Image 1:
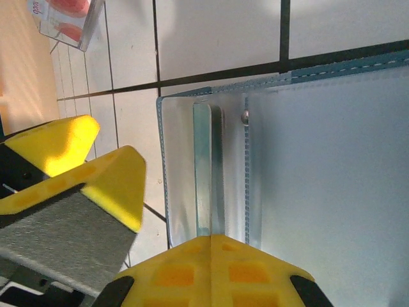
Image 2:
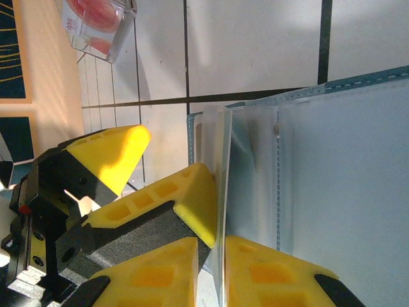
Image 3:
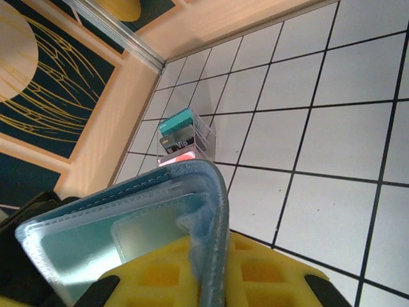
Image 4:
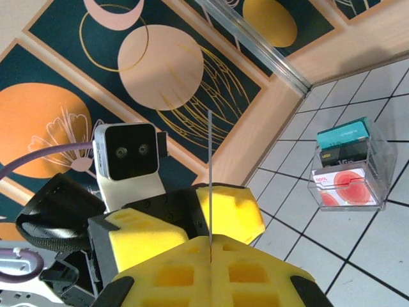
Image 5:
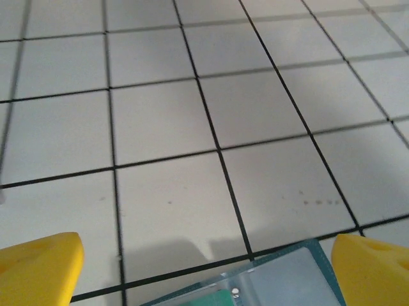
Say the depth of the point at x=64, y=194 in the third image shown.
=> The point at x=64, y=194 in the third image shown sits about 69.2 centimeters away.
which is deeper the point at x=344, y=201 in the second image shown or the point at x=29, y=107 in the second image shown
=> The point at x=29, y=107 in the second image shown sits farther back.
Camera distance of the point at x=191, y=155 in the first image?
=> I'd say 14.6 centimeters.
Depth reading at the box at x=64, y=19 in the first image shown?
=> Roughly 26.1 centimeters.
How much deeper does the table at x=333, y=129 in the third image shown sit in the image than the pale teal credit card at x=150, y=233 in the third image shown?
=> Around 19.8 centimeters, I think.
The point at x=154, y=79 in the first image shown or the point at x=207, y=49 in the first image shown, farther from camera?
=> I'd go with the point at x=154, y=79 in the first image shown.
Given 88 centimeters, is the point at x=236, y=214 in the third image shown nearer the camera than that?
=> Yes.
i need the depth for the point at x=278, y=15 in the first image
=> I'd estimate 9.0 centimeters.
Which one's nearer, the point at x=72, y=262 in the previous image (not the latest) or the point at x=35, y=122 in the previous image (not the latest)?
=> The point at x=72, y=262 in the previous image (not the latest) is in front.
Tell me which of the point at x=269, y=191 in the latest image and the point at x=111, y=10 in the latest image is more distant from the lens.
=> The point at x=111, y=10 in the latest image.
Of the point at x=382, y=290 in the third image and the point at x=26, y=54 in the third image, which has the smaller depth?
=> Should be the point at x=382, y=290 in the third image.
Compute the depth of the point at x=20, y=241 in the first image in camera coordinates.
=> Around 8.8 centimeters.
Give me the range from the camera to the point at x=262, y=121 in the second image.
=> Estimated at 10.8 centimeters.
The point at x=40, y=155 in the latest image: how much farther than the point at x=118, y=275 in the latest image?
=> It's 4.5 centimeters farther away.
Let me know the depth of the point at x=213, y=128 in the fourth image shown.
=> Looks like 79.4 centimeters.
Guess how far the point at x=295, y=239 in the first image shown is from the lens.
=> Roughly 9.5 centimeters.
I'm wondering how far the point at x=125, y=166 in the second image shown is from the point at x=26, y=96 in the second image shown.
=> Close to 55.0 centimeters.
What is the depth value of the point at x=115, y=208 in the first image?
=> Roughly 10.7 centimeters.
